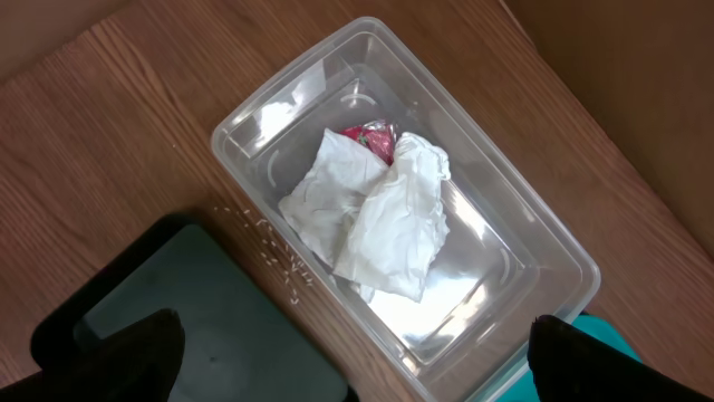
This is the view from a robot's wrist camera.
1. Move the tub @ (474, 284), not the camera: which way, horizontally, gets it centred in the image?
Left.
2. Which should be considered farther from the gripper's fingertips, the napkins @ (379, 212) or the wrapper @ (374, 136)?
The wrapper.
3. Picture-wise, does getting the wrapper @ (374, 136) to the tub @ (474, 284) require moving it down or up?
Down.
